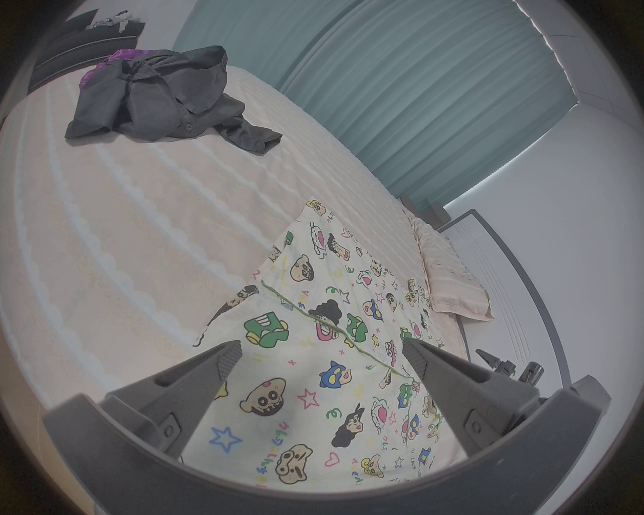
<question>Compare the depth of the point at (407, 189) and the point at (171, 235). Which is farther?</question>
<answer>The point at (407, 189).</answer>
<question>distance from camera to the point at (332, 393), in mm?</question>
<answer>About 183 mm.</answer>
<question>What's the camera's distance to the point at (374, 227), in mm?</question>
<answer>About 551 mm.</answer>
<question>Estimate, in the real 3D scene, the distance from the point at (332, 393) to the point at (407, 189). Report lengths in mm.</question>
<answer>About 1694 mm.</answer>
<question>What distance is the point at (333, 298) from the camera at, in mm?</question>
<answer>About 269 mm.</answer>
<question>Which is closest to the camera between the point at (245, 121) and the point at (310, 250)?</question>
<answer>The point at (310, 250).</answer>
